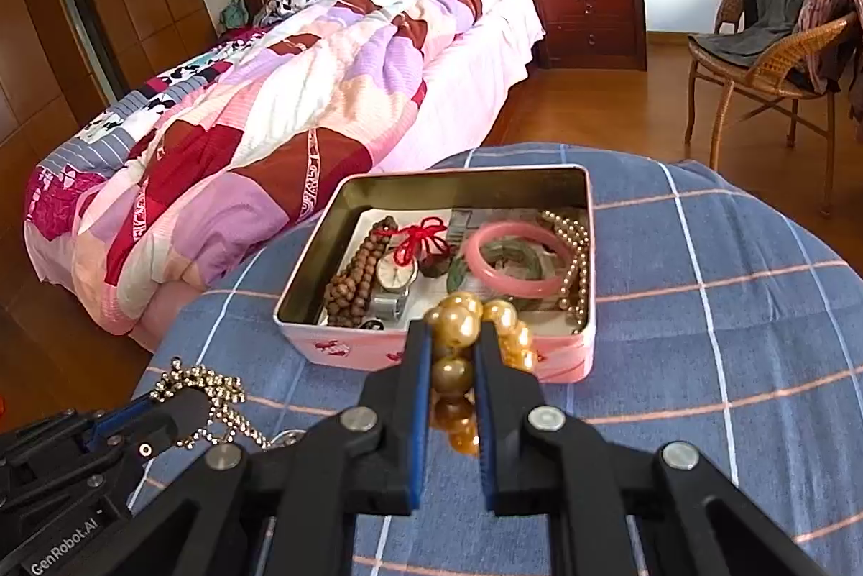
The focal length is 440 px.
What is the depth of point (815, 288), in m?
0.216
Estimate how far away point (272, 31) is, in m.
1.270
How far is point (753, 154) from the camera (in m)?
1.231
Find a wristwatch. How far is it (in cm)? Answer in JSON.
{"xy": [391, 276], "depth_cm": 31.0}
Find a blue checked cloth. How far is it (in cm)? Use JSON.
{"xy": [743, 344], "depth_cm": 21.4}
